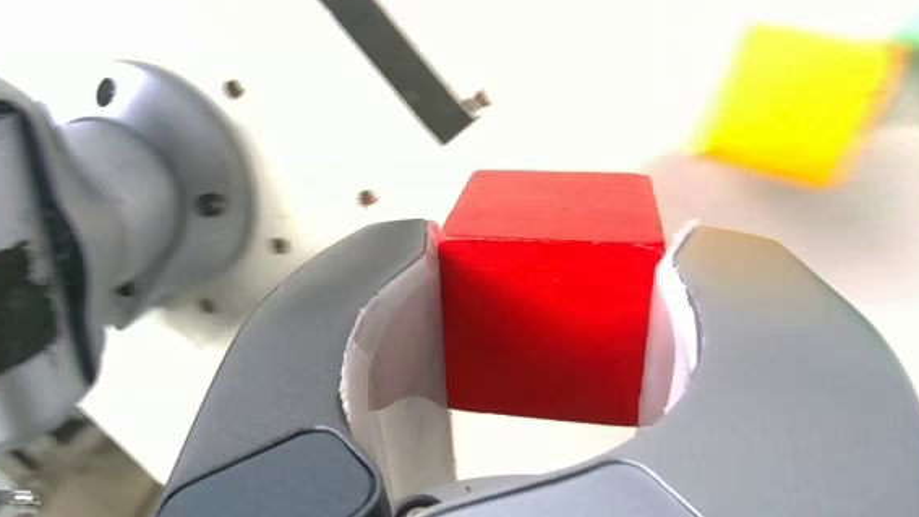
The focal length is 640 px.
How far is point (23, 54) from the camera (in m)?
0.277
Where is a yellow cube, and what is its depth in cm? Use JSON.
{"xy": [804, 98], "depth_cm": 17.5}
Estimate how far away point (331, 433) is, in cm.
7.3
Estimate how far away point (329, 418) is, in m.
0.075
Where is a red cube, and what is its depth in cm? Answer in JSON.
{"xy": [548, 253], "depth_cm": 10.1}
